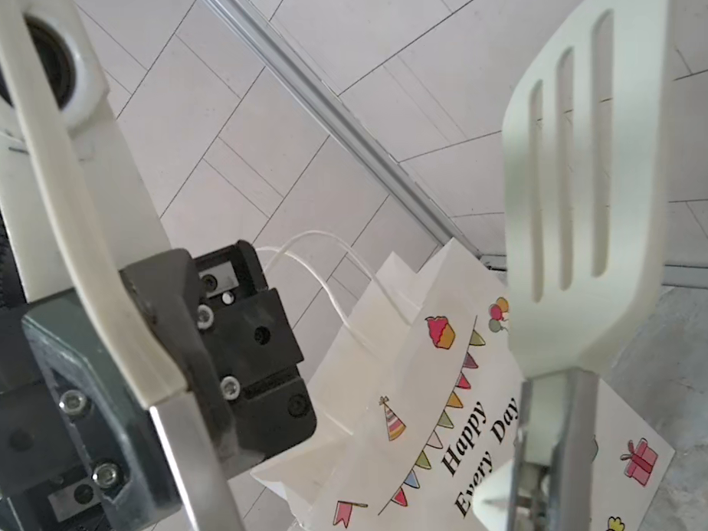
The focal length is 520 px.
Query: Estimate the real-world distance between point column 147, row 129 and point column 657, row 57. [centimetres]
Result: Point column 657, row 57 lies at a distance from point column 147, row 129 of about 74.4 centimeters.
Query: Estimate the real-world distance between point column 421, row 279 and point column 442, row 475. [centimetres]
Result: Point column 442, row 475 lies at a distance from point column 421, row 279 of about 13.1 centimeters.
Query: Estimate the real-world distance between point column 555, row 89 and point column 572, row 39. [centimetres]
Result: Point column 572, row 39 lies at a distance from point column 555, row 89 of about 1.0 centimeters.
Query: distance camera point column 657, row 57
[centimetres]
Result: The z-distance from the camera to point column 657, row 57 is 12.0 centimeters.
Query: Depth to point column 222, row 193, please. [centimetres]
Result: The camera sees point column 222, row 193 at a depth of 79.6 centimeters.
